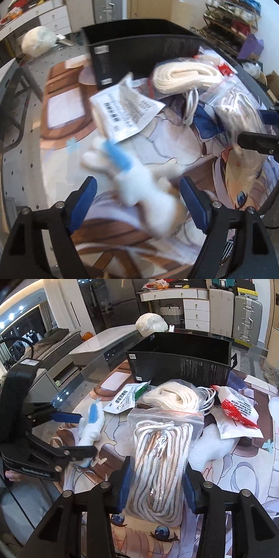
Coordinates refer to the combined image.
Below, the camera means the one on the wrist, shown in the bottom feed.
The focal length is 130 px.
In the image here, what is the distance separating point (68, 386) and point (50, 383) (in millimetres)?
312

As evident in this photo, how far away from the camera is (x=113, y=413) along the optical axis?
0.709ft

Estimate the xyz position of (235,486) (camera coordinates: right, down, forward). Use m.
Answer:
(0.112, 0.080, 0.110)

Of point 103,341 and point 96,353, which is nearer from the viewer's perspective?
point 96,353

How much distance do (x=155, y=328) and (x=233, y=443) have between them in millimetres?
482

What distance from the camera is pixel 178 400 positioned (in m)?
0.14

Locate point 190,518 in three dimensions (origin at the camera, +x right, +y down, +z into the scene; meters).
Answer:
(0.053, 0.110, 0.105)

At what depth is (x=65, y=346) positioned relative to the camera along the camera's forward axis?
4.391ft

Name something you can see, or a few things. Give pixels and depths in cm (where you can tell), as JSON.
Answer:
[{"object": "toy", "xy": [92, 427], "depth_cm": 19.5}, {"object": "red-and-white packet", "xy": [239, 412], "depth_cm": 11.4}, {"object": "open black box", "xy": [180, 364], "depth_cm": 17.8}, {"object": "white cable", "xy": [209, 401]}]

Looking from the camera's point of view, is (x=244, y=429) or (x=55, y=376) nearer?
(x=244, y=429)

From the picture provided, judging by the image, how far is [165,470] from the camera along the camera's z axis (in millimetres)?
98

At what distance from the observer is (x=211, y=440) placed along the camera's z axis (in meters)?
0.13

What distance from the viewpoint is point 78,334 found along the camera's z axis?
141.4 centimetres

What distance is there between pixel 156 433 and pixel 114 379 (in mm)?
224

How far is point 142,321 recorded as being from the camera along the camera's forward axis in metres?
0.41

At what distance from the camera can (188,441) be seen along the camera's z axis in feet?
0.34

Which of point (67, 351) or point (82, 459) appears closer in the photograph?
point (82, 459)

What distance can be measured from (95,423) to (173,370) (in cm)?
14.8
